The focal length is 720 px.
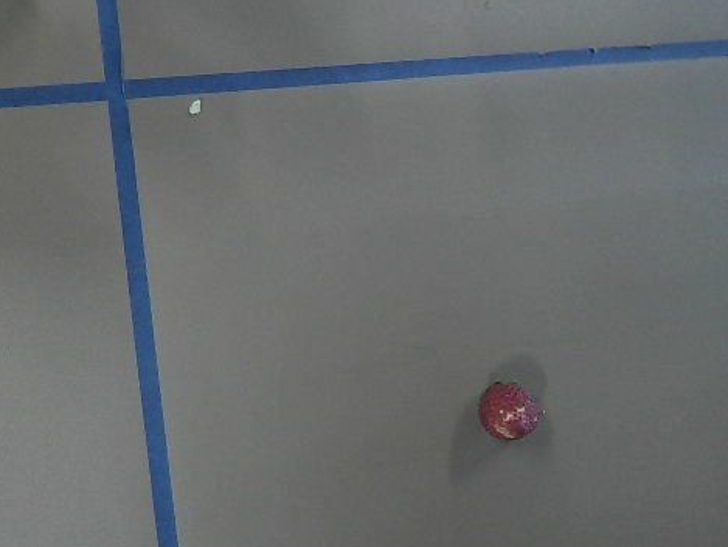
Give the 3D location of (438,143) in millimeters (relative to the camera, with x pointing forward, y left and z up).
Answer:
(400, -41, 72)

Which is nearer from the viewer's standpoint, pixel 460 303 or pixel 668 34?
pixel 460 303

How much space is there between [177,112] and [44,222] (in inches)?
3.45

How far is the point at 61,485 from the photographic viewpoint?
0.360m

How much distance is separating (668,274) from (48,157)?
34.8 cm

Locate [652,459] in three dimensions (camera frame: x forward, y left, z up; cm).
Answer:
(42.5, -16.7, -10.7)

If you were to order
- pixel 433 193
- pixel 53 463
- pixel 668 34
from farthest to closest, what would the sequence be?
pixel 668 34 → pixel 433 193 → pixel 53 463

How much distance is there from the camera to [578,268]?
0.416m

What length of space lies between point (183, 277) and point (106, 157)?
0.073 meters

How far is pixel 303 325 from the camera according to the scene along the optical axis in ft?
1.262

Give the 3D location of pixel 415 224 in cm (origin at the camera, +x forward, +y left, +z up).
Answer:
(39.7, -2.8, 2.7)

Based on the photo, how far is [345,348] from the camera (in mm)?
389

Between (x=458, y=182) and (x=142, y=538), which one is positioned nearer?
(x=142, y=538)

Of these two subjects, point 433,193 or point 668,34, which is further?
point 668,34

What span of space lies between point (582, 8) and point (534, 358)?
0.202 meters

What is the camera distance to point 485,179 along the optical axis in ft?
1.329

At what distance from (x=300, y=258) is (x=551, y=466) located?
184 millimetres

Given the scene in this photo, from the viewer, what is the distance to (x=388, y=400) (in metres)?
0.394

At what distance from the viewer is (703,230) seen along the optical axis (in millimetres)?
432

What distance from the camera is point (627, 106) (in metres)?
0.422

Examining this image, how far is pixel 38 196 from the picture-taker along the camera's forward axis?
1.173 ft

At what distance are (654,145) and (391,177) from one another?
0.519 feet

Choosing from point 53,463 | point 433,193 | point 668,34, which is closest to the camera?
point 53,463
